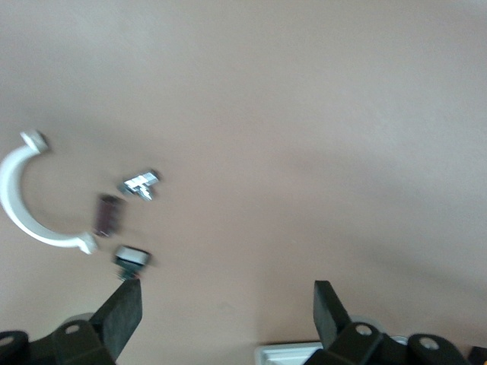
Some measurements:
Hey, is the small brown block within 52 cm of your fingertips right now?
Yes.

